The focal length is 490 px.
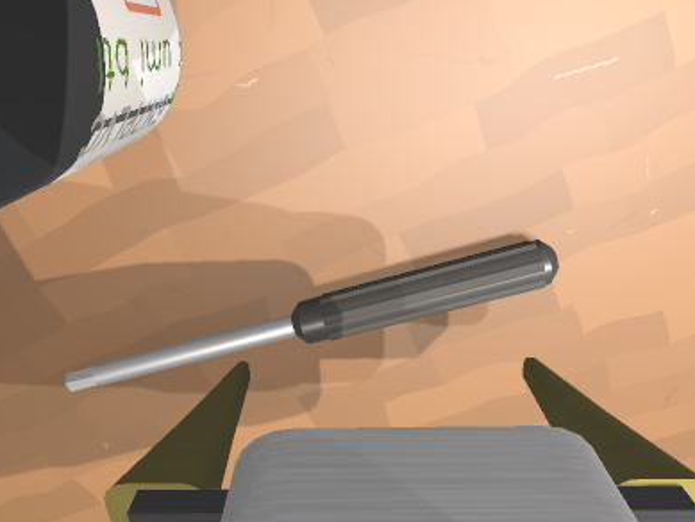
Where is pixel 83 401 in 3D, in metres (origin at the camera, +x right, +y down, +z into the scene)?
(-0.093, 0.049, 0.169)

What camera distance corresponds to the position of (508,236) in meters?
0.148

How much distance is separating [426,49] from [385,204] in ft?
0.136

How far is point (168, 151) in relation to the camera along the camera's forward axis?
136mm

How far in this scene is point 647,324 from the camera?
0.162 metres

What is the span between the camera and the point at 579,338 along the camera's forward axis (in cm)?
16.3

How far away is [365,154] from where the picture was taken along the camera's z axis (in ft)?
0.451

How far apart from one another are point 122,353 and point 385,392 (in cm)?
9.0

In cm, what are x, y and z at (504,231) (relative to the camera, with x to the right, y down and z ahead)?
(4.7, -0.9, 14.8)

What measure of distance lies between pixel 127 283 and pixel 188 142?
0.049 metres

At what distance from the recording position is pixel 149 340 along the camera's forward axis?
15.9 centimetres

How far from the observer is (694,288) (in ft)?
0.515

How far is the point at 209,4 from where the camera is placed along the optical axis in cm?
12.2

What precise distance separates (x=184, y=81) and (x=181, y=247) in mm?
47
